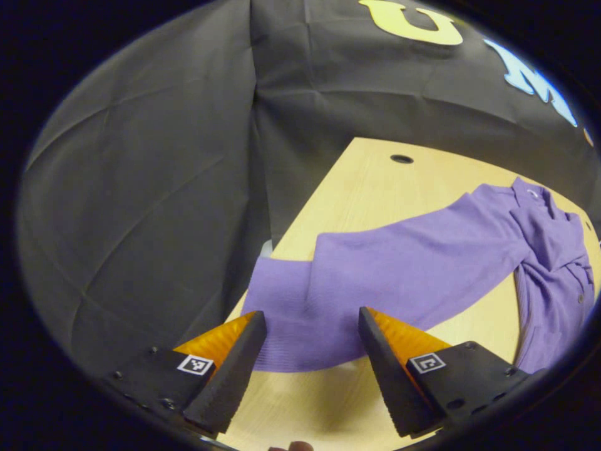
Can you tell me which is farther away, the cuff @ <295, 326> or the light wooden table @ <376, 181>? light wooden table
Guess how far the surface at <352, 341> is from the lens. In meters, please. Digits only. 0.134
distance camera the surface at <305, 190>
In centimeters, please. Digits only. 89.3
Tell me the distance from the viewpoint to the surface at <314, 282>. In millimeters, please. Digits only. 180
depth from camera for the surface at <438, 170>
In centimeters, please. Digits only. 35.3
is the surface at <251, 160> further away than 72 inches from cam no
